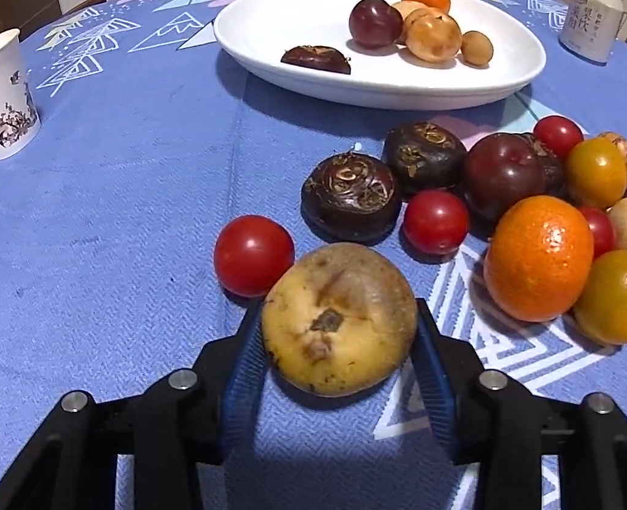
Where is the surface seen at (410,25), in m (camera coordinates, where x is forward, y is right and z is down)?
(0.216, 0.066, -0.157)

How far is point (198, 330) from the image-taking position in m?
0.14

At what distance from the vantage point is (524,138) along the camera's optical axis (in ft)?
0.56

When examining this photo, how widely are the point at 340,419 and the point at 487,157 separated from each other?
0.12 m

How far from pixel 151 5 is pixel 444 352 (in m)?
0.51

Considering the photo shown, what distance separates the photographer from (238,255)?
129mm

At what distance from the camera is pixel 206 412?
74 millimetres

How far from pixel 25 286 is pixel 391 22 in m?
0.28

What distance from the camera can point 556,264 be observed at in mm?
103

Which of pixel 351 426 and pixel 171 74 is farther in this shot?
pixel 171 74

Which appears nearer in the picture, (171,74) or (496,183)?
(496,183)

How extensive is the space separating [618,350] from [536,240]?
0.08 metres

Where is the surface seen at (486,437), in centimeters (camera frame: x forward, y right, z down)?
(6.4, 3.4, 3.8)

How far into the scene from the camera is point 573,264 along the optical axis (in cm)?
10.2

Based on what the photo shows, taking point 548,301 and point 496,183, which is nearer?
point 548,301

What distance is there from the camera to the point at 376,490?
0.10 m

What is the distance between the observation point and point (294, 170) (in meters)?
0.18

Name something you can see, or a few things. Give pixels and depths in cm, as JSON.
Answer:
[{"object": "large orange", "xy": [538, 258], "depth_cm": 10.6}, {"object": "blue patterned tablecloth", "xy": [98, 254], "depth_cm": 15.8}, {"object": "small red tomato", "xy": [253, 254], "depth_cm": 12.8}, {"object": "white oval plate", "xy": [281, 22], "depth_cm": 28.3}, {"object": "blotchy yellow-brown round fruit", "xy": [339, 319], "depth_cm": 9.8}]
